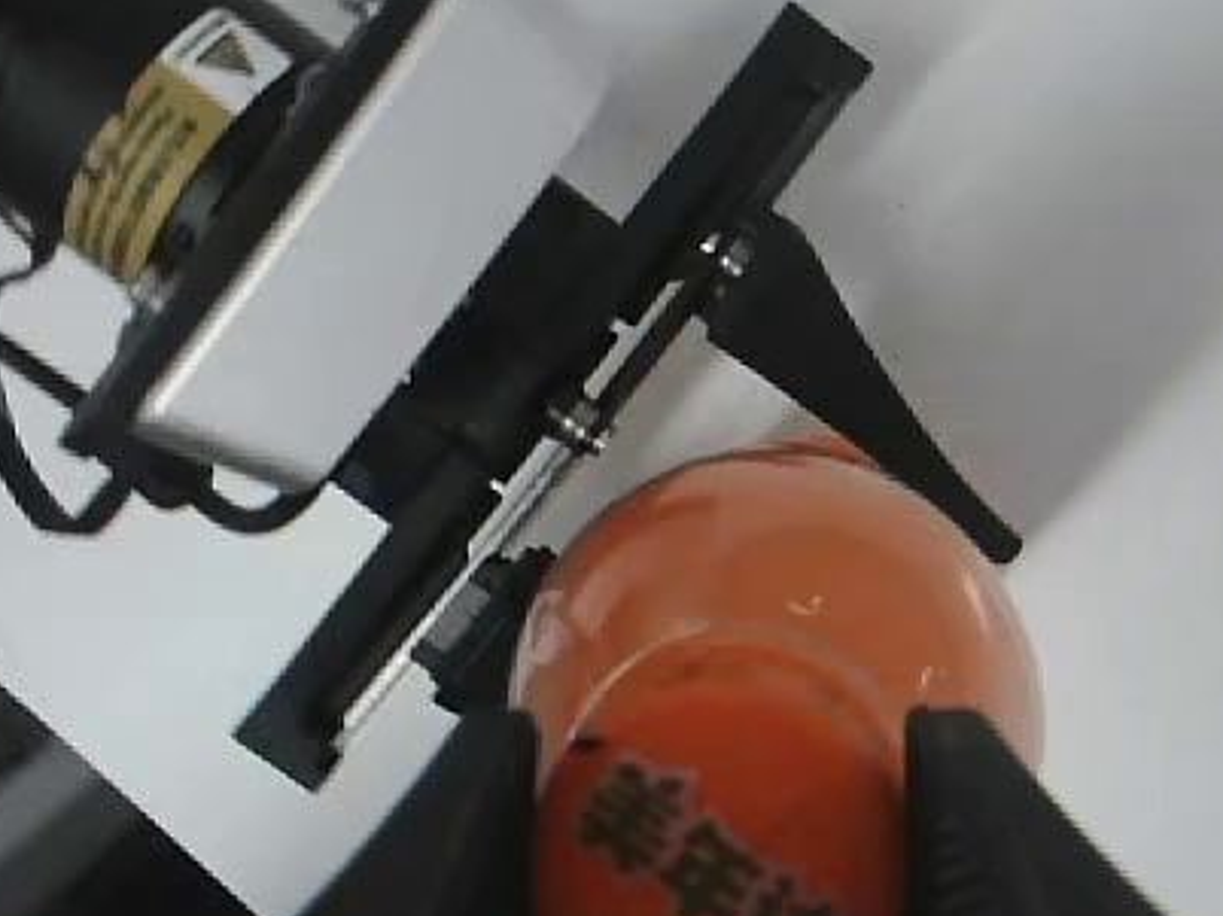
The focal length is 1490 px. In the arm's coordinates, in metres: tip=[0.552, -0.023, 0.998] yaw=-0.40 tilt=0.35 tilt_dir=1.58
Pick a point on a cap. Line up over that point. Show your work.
Cap: at (716, 859)
Going straight down, the gripper lands at: (725, 830)
Gap right in the image ≈ 0.001 m
Gap up in the image ≈ 0.003 m
Image right, in the arm's axes = (cos(yaw), sin(yaw)) = (cos(-0.40), sin(-0.40)) = (0.921, -0.389)
Image up, in the arm's axes = (-sin(yaw), cos(yaw)) = (0.389, 0.921)
Move = gap right · image right + gap up · image up = 0.001 · (0.921, -0.389) + 0.003 · (0.389, 0.921) = (0.002, 0.002) m
Goal = tip + move = (0.552, -0.023) + (0.002, 0.002) = (0.554, -0.021) m
Length of the move = √(0.002² + 0.002²) = 0.003 m
Lined up before moving (within 0.02 m)? 0.003 < 0.02, so yes
